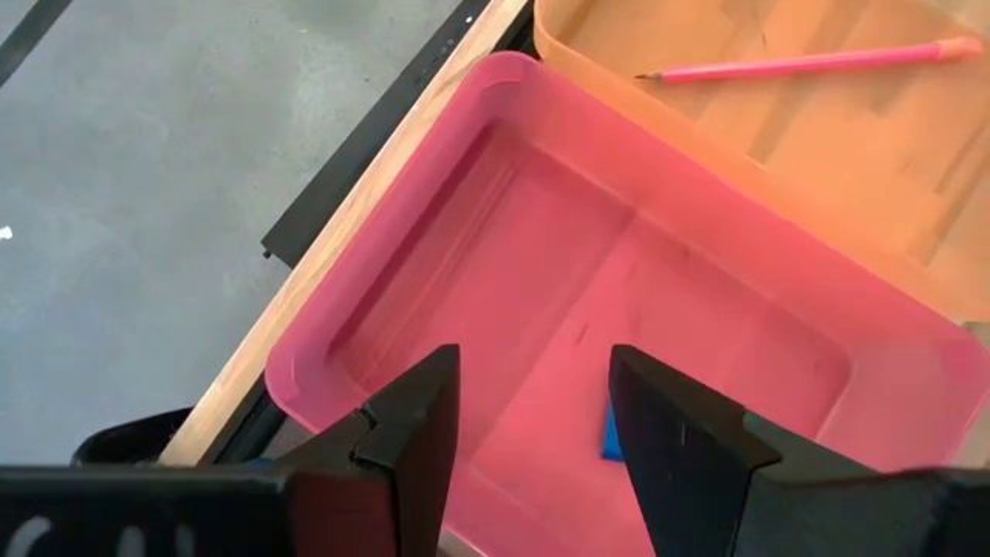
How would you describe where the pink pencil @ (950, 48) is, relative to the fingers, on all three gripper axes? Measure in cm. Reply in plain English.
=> For the jaws to reach the pink pencil @ (950, 48), they need to travel 24.6 cm right, 8.4 cm up and 21.5 cm forward.
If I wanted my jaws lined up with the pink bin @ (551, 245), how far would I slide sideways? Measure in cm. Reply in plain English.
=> The side-to-side move that centers the gripper on the pink bin @ (551, 245) is 1.8 cm right.
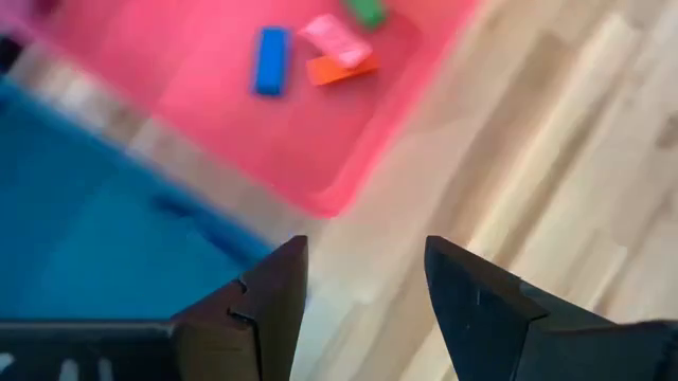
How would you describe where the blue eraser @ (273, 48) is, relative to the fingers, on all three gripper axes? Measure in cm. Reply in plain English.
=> For the jaws to reach the blue eraser @ (273, 48), they need to travel 6.1 cm left, 7.0 cm up and 17.8 cm forward.
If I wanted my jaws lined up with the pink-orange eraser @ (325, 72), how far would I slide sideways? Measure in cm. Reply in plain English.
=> The side-to-side move that centers the gripper on the pink-orange eraser @ (325, 72) is 2.2 cm left.
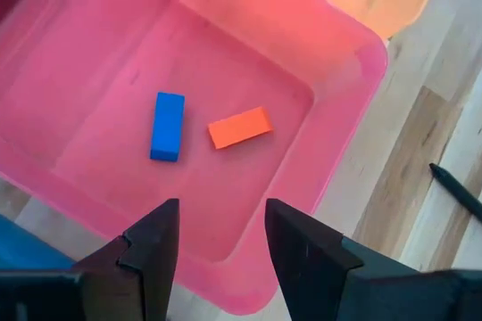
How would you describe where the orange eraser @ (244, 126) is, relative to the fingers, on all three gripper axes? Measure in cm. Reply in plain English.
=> For the jaws to reach the orange eraser @ (244, 126), they need to travel 2.2 cm right, 0.7 cm up and 11.7 cm forward.
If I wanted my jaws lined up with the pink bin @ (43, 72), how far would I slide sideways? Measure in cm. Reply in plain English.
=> The side-to-side move that centers the gripper on the pink bin @ (43, 72) is 12.7 cm left.
